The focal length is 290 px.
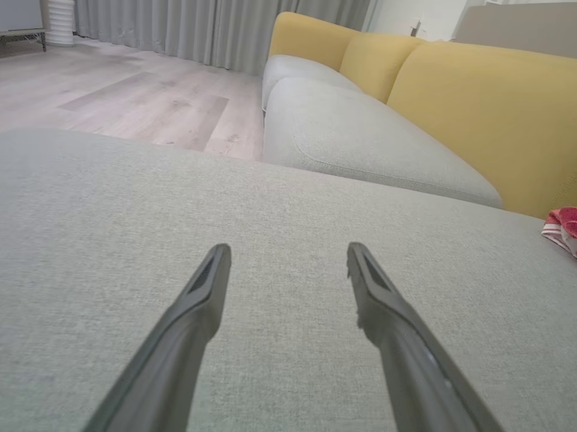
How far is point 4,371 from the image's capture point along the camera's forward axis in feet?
0.448

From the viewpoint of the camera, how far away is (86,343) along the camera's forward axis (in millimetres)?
157

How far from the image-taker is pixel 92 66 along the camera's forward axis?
218.4 cm

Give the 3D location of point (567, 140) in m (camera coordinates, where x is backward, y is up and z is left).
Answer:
(-0.638, 0.170, -0.623)

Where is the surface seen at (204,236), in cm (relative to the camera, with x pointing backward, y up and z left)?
(-24.9, -1.7, 7.1)

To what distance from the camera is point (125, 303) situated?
0.595ft

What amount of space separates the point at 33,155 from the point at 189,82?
2.403 meters

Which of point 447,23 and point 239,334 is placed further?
point 447,23

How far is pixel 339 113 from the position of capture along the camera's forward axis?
0.886 meters

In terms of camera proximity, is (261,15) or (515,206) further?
(261,15)

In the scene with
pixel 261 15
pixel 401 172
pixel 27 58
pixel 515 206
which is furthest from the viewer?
pixel 261 15

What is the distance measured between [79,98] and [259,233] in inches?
71.23

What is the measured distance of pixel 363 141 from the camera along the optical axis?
706mm

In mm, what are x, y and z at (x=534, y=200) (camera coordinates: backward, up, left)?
(-691, 37, -592)

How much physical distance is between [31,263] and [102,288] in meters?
0.055

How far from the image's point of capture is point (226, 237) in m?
0.253

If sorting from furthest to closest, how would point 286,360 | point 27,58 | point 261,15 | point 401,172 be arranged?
point 261,15, point 27,58, point 401,172, point 286,360

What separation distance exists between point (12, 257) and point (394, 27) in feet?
9.724

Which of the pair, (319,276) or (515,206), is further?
(515,206)

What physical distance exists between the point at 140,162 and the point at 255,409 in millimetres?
297

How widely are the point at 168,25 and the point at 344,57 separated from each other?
200.2 cm

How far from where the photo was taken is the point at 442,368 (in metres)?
0.060

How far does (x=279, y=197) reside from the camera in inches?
13.16
